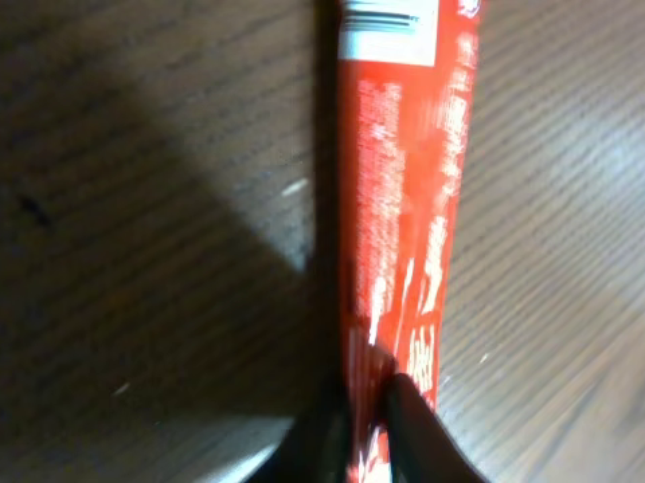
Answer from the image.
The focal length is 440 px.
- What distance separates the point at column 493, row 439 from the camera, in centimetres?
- 13 centimetres
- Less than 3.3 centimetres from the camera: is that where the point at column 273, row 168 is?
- no
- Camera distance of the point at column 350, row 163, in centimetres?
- 8 centimetres
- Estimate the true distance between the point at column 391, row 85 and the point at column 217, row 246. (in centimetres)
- 4 centimetres
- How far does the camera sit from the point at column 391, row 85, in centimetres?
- 7 centimetres
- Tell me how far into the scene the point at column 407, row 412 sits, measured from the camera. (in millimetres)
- 72 millimetres
